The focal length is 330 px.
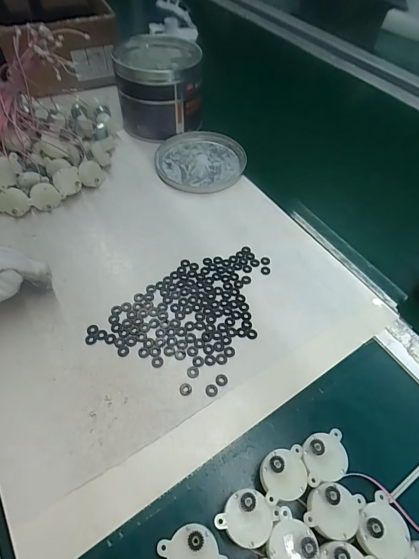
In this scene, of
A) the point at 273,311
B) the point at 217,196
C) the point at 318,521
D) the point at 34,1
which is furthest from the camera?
the point at 34,1

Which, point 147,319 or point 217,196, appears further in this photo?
point 217,196

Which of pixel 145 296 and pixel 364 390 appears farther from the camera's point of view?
pixel 145 296

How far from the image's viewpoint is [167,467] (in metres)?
0.255

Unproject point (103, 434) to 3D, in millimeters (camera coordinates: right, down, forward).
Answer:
(-86, 126, 266)

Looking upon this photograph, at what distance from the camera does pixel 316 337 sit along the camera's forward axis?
0.324 m

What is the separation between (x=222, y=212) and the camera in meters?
0.418

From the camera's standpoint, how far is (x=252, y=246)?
390 millimetres

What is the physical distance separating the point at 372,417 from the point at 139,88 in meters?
0.474

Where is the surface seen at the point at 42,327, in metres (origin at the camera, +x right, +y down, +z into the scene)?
(-0.163, 0.047, 0.318)

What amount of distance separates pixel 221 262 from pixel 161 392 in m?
0.158

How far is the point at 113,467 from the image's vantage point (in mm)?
253

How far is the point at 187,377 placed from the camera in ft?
0.974

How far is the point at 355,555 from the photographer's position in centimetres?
20.9

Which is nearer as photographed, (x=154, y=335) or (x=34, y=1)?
(x=154, y=335)

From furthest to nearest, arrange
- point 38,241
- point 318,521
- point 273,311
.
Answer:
point 38,241
point 273,311
point 318,521

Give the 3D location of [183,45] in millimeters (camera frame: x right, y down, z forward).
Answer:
(-38, -347, 484)

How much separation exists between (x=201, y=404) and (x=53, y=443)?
0.400ft

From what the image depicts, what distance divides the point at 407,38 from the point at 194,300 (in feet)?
2.997

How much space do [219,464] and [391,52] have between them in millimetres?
1035

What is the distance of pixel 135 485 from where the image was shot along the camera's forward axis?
24.7cm

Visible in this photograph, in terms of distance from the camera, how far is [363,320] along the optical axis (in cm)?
33.8

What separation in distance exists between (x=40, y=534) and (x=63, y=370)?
0.386ft
